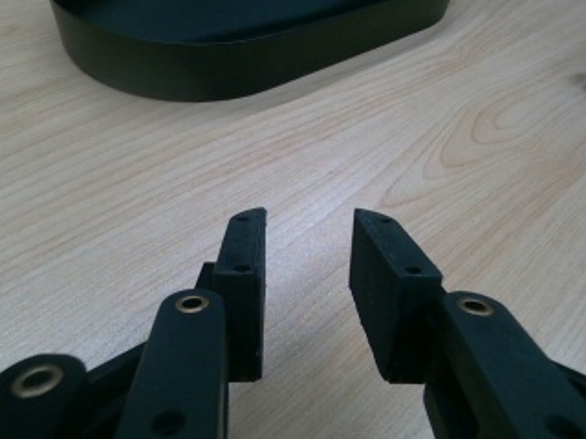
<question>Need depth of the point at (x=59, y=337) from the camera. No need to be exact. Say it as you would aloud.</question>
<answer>twelve centimetres</answer>
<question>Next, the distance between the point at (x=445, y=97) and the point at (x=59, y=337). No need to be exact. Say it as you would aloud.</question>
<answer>twenty-two centimetres</answer>
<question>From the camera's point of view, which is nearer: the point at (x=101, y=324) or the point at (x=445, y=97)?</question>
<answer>the point at (x=101, y=324)</answer>
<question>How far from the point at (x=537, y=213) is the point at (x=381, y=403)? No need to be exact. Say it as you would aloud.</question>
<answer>twelve centimetres</answer>
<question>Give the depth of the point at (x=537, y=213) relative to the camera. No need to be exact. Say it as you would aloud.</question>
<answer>eighteen centimetres</answer>
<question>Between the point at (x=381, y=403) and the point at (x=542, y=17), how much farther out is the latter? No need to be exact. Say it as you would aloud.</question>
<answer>twenty centimetres</answer>
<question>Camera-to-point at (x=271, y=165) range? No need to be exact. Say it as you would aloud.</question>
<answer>eighteen centimetres</answer>
